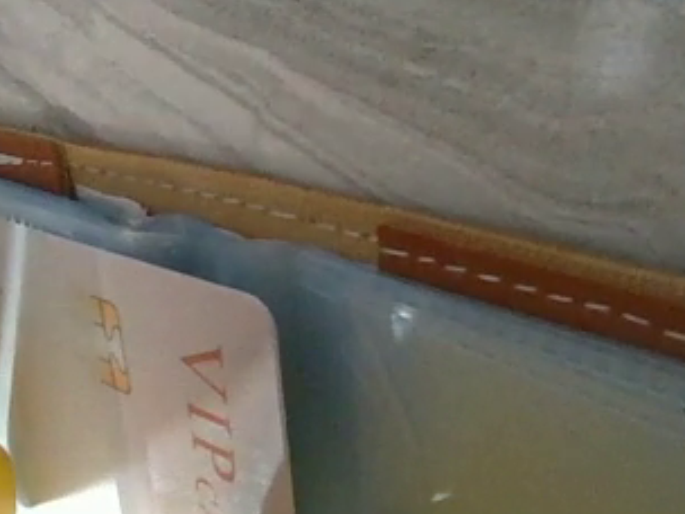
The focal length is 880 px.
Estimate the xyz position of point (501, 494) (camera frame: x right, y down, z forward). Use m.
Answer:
(0.014, 0.021, 0.078)

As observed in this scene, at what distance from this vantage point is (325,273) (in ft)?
0.28

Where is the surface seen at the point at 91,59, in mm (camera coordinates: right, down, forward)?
(-28, -22, 98)

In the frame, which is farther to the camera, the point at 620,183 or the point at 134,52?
the point at 134,52

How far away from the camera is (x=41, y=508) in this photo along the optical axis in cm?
12.1

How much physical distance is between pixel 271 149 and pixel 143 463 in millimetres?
40

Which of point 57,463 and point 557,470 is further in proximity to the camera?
point 57,463

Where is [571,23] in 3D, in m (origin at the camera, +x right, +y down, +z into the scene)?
(0.017, -0.017, 0.067)

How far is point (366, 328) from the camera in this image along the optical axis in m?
0.08

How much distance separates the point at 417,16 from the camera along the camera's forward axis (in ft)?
0.24

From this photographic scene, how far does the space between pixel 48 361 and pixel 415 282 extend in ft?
0.17

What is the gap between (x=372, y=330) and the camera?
81 mm

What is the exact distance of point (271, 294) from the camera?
0.09m

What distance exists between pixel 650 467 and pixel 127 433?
0.06 m

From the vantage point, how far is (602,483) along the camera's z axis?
72 mm

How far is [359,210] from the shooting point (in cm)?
8.3

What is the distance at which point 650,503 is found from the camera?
0.07m

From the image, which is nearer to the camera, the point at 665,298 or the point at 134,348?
the point at 665,298

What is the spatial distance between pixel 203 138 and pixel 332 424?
33 mm
